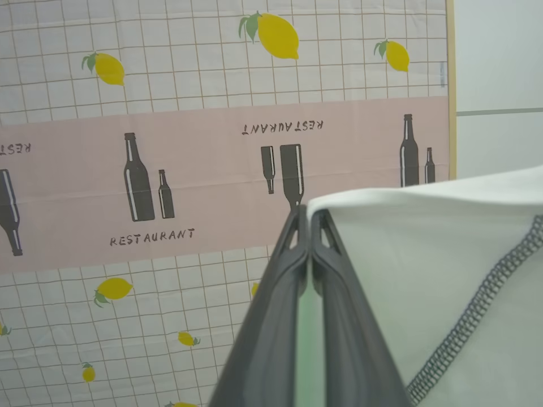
[request] Depth of pixel (x=448, y=174) from the viewer?
[reply] 58.0 centimeters.
[request] What is the true 3D distance from pixel (x=36, y=287) to pixel (x=386, y=173)?
[reply] 82.6 centimeters.
[request] Of pixel (x=358, y=144) and pixel (x=212, y=366), which lies nearer to the camera?
[reply] Pixel (x=358, y=144).
[request] Please estimate how far pixel (x=448, y=174) lies from pixel (x=358, y=144).
[reply] 21.7 centimeters.
[request] How far off is pixel (x=386, y=173) from whoever took this picture?
[reply] 58.8 centimeters.
[request] How far away does pixel (x=36, y=287) sit from the point where this was shot?
[reply] 65.7 centimeters.
[request] Depth to pixel (x=124, y=152), please.
[reply] 59.2 centimeters.
[request] For this image, determine the depth of pixel (x=317, y=51).
[reply] 54.8 centimeters.
